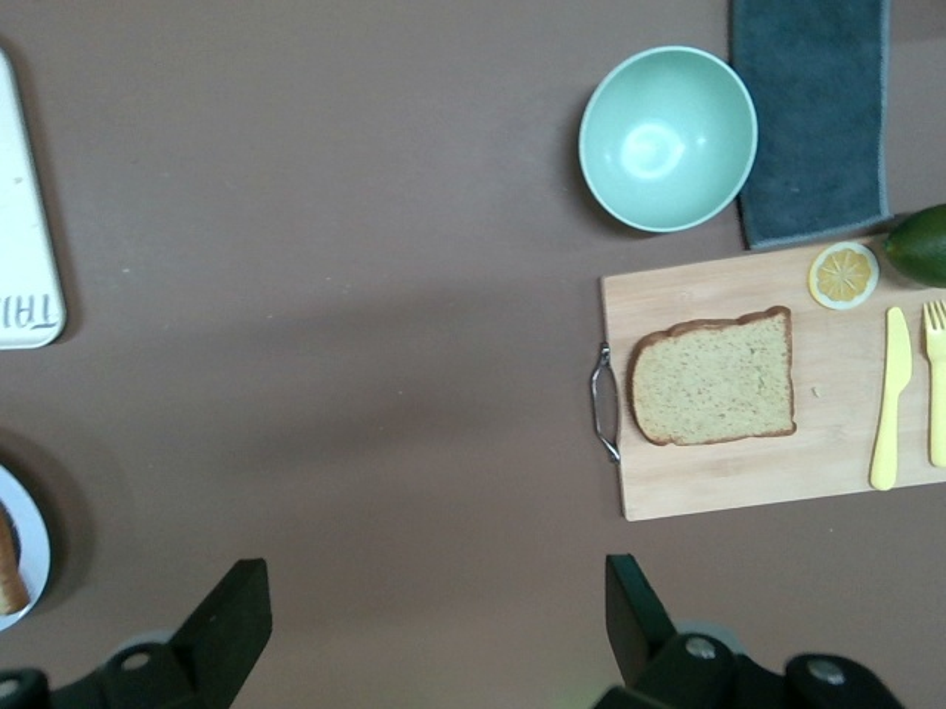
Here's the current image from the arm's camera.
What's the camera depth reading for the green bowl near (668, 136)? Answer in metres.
0.466
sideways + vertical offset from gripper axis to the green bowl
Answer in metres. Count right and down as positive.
0.172, -0.204
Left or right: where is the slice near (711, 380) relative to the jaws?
right
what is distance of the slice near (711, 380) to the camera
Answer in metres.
0.501
